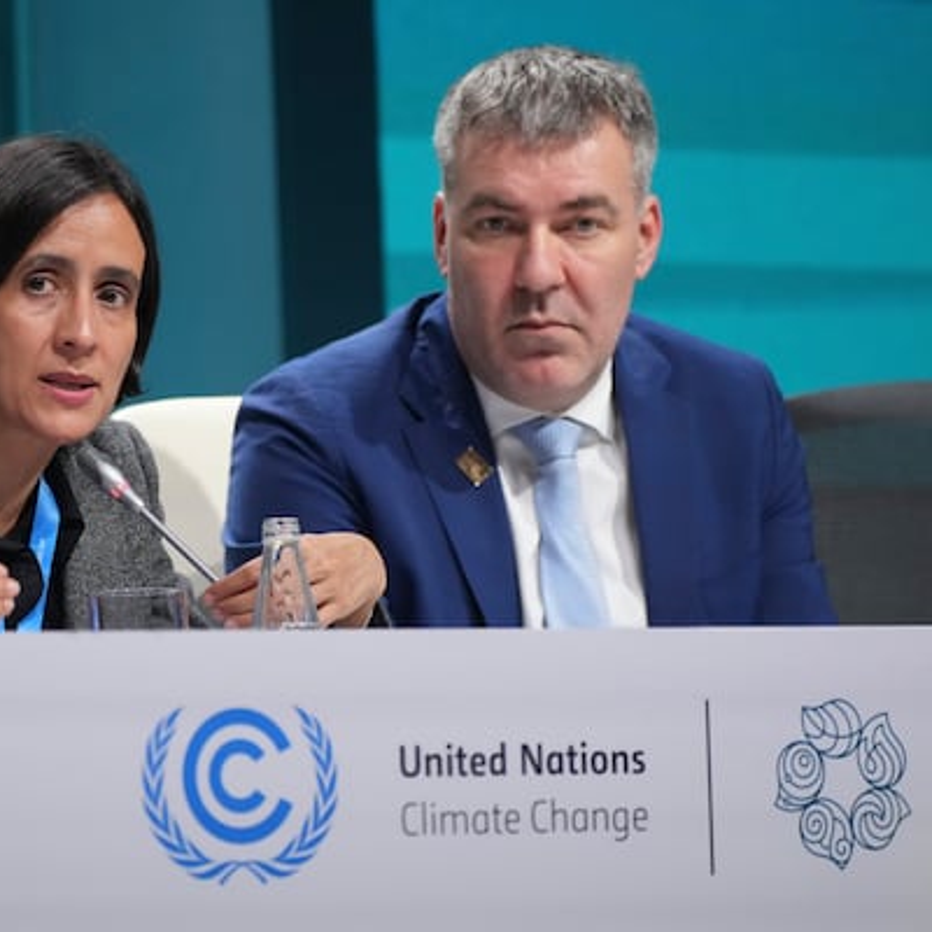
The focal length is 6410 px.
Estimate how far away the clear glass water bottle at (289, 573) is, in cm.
405.6
